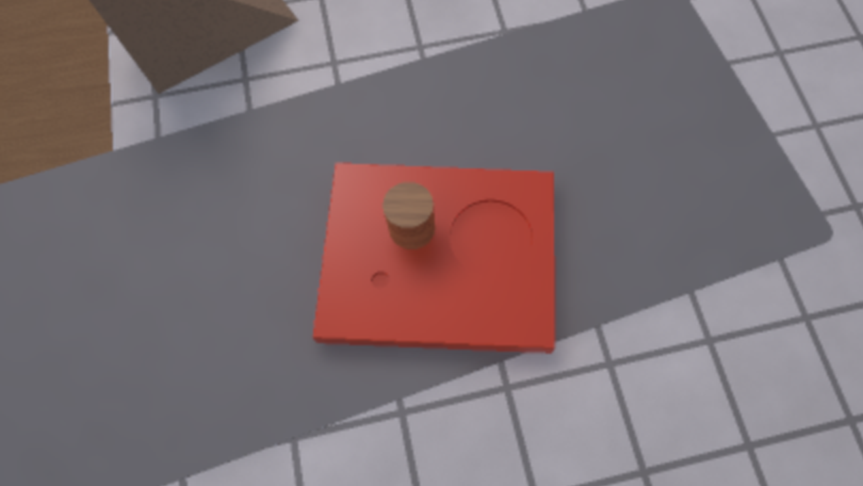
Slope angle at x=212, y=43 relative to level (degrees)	90
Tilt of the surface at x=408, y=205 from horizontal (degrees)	0
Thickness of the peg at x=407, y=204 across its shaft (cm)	2.7
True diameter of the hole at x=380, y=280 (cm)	1.0
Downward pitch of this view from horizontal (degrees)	67
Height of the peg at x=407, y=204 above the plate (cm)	3.1
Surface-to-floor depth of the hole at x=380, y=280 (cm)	0.3
